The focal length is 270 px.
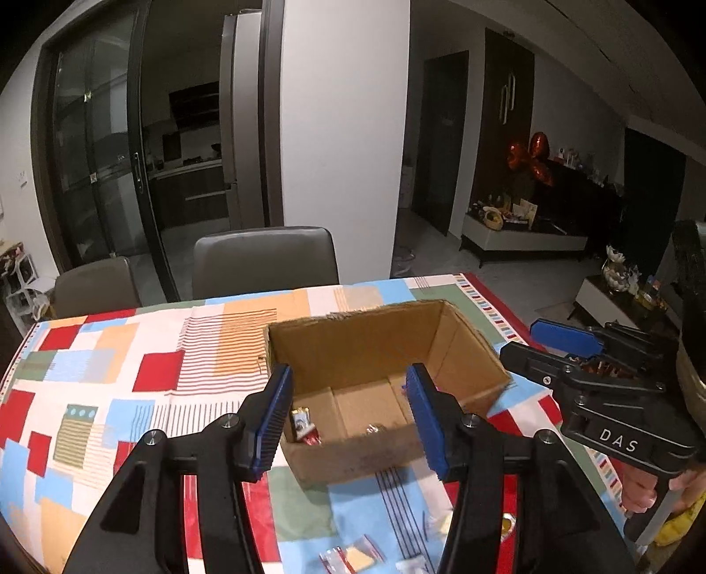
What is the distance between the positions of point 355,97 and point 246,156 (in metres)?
0.610

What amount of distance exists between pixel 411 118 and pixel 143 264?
128.77 inches

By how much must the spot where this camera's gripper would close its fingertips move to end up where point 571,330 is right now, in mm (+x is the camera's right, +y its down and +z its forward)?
(149, -14, 7)

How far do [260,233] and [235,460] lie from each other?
0.627m

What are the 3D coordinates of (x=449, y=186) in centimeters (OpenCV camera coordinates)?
(105.3, -120.5, 256.0)

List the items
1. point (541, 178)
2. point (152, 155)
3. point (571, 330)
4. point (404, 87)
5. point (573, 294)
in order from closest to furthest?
point (571, 330) < point (404, 87) < point (541, 178) < point (573, 294) < point (152, 155)

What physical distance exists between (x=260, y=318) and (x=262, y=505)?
0.359 m

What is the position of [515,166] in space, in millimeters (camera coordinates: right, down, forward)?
(1540, -1244, 1956)

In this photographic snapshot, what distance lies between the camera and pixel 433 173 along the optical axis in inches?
110.39

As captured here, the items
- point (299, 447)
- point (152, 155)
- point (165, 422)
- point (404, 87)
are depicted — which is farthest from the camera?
point (152, 155)

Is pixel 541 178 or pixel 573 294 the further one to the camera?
pixel 573 294

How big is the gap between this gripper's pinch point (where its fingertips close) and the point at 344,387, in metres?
0.274

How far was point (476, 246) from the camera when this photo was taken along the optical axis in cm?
232.9

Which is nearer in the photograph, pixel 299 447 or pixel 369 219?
pixel 299 447

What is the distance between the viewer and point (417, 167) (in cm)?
311.3

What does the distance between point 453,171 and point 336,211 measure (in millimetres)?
1822

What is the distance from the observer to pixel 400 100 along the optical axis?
101.2 centimetres

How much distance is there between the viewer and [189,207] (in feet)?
8.811

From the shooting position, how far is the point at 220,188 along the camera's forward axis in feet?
8.811

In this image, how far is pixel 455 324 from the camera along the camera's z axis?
1.070 feet

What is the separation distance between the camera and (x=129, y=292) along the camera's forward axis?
0.535m

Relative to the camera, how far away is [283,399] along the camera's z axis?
0.100 meters

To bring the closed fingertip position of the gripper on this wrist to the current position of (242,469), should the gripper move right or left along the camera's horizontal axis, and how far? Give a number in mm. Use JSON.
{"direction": "left", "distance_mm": 30}

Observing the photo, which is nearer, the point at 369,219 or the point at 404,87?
the point at 404,87

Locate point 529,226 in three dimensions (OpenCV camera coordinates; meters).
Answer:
(1.727, -0.713, 2.125)

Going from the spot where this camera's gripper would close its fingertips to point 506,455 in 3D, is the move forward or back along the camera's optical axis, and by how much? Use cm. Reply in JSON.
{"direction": "back", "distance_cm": 6.8}

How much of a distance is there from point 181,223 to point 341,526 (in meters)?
3.469
